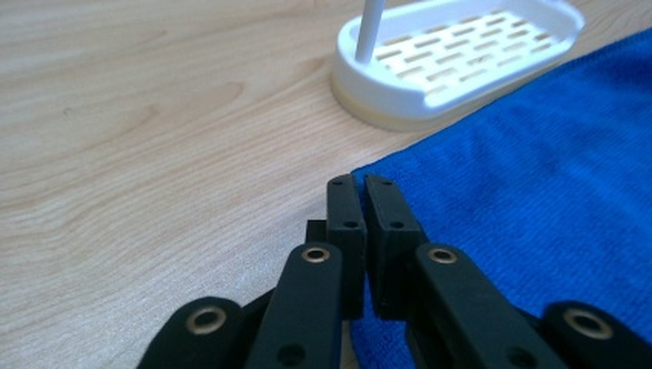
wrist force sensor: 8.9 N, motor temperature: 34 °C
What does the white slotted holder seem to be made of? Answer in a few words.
Plastic, by the look of it

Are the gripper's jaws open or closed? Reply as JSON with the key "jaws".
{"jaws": "closed"}

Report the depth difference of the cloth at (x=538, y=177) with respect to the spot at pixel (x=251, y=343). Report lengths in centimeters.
8.9

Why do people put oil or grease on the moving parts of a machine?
It cuts down friction, so the parts move smoothly and wear out more slowly.

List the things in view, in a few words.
Gripper, tabletop, blue cloth, white slotted tray

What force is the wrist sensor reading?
The wrist force sensor reads 8.9 N.

